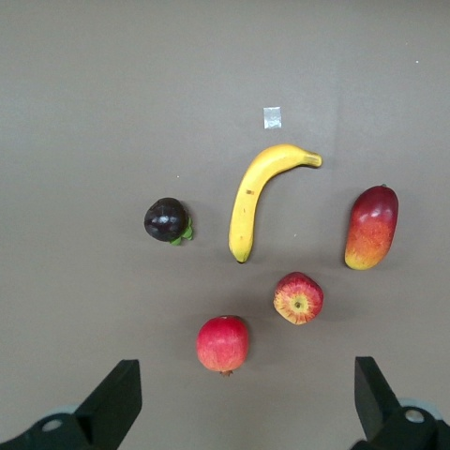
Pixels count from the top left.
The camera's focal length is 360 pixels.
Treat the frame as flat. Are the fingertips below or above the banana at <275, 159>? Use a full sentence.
In the frame, the fingertips are below the banana at <275, 159>.

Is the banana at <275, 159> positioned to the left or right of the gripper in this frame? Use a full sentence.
For alignment with the banana at <275, 159>, the direction of travel is right.

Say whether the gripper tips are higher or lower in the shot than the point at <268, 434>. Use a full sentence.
The gripper tips are higher in the shot.

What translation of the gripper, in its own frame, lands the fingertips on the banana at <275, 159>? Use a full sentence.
Move the gripper 0.5 inches right, 5.0 inches up and 13.5 inches forward.

